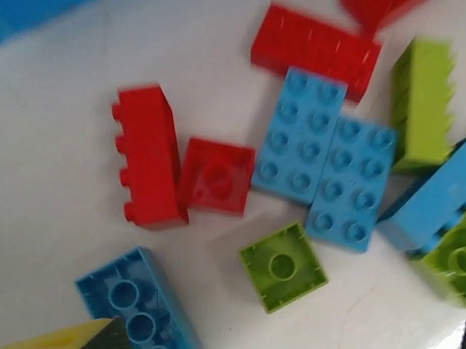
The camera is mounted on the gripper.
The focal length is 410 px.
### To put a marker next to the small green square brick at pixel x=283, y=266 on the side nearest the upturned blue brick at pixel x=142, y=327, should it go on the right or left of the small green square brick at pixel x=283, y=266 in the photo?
left

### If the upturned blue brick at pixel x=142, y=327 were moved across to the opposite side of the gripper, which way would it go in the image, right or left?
right

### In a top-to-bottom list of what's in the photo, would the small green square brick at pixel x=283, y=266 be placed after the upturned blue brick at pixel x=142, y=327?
no

